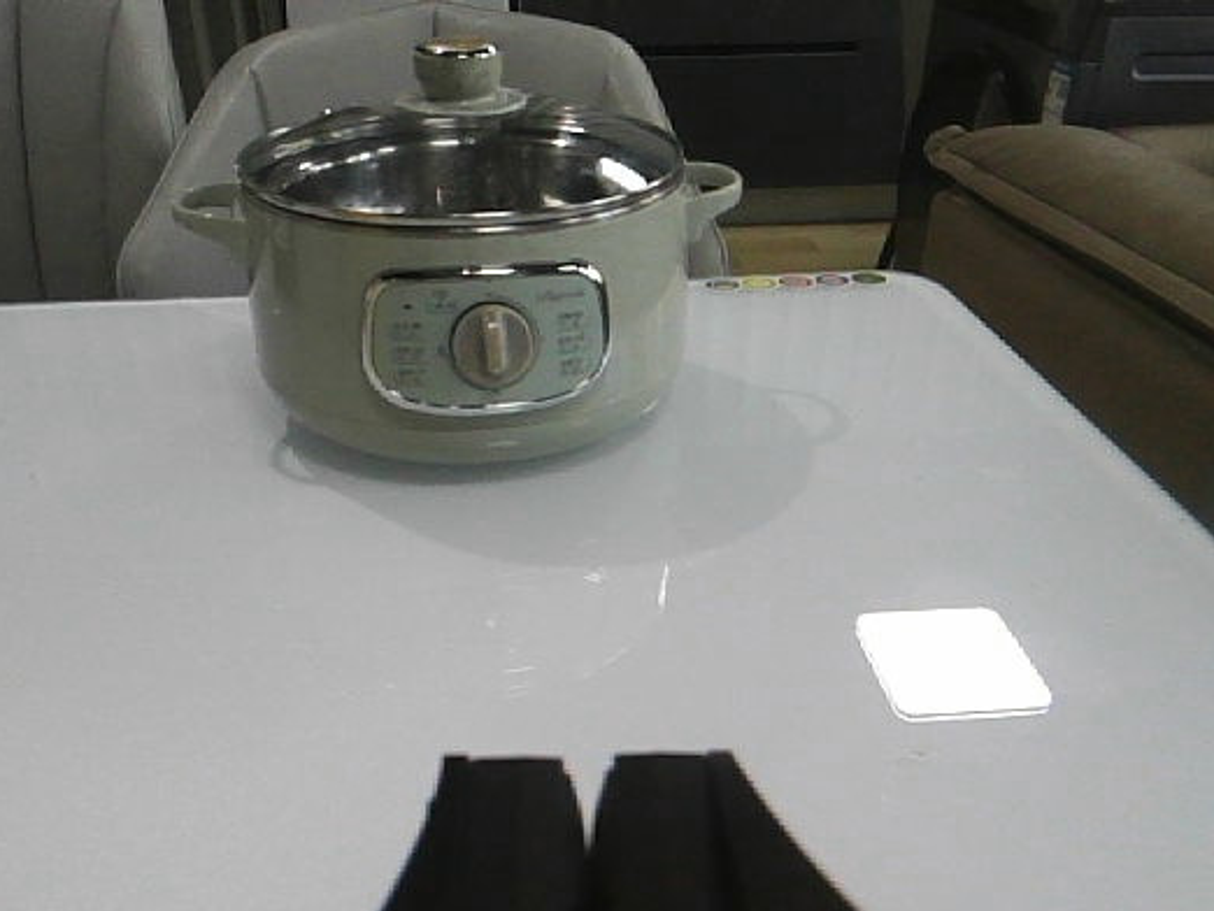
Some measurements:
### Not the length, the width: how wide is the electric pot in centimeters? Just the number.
25.7

